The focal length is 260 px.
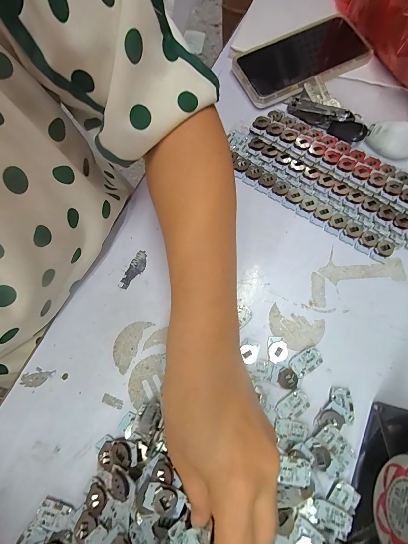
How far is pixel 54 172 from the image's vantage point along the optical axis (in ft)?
0.606

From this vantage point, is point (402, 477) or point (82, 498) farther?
point (82, 498)

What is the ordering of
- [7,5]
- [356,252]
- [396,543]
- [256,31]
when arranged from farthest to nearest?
[256,31] > [356,252] > [396,543] > [7,5]

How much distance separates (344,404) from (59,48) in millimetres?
331

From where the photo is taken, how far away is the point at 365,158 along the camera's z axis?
299 mm

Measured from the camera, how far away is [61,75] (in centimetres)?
16.0

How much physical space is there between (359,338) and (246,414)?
0.536 ft

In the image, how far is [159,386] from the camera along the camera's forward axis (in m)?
0.245

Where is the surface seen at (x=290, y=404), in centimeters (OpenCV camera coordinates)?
(7.8, 11.9, 23.5)

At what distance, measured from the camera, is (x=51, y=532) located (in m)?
0.210

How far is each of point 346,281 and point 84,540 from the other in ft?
1.041

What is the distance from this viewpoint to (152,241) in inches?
11.40

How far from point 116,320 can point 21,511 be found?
0.555 ft

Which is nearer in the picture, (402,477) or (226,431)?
(226,431)

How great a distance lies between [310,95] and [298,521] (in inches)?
16.97

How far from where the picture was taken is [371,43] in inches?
12.89

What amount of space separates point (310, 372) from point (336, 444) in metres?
0.058

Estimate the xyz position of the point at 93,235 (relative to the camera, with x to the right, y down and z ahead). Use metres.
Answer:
(-0.102, -0.034, 0.242)

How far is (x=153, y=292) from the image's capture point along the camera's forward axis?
0.890 ft

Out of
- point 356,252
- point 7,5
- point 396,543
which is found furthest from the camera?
point 356,252

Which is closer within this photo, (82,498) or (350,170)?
(82,498)

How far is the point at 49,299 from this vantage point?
0.228 metres

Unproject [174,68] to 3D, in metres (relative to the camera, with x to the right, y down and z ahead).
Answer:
(-0.021, -0.145, 0.187)
